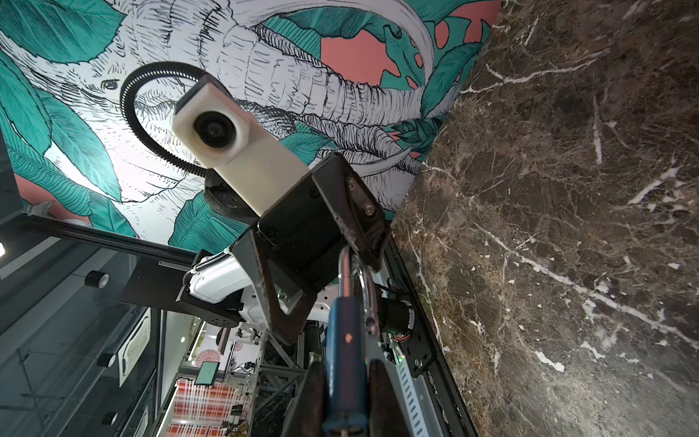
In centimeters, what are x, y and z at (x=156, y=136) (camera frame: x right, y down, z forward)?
(-45.2, -17.9, 59.6)

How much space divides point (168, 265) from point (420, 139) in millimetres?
829

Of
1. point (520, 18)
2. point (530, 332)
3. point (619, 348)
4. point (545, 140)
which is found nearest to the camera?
point (619, 348)

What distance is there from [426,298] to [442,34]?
0.530 meters

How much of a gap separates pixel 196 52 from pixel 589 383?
0.776 meters

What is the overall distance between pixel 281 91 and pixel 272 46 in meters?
0.082

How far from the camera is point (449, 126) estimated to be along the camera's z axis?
1.930 ft

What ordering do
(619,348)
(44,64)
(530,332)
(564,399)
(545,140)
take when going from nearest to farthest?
(619,348) → (564,399) → (530,332) → (545,140) → (44,64)

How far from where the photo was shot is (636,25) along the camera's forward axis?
297 mm

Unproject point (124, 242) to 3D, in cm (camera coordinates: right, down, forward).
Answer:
(-63.0, 6.3, 69.9)

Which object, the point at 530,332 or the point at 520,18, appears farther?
the point at 520,18

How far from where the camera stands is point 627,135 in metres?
0.274

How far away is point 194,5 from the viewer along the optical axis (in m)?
0.503

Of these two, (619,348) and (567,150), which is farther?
(567,150)

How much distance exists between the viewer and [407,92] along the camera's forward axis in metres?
0.624

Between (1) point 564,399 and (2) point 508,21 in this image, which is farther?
(2) point 508,21

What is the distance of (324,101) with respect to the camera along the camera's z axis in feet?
1.999

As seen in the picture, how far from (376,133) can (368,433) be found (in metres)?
0.653

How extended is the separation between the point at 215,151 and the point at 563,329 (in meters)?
0.362

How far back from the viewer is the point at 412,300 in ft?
1.733

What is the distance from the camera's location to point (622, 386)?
0.728 ft

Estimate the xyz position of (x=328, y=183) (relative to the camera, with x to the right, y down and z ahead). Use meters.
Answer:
(-0.012, -0.018, 0.148)

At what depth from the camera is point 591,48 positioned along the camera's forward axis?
1.101 feet
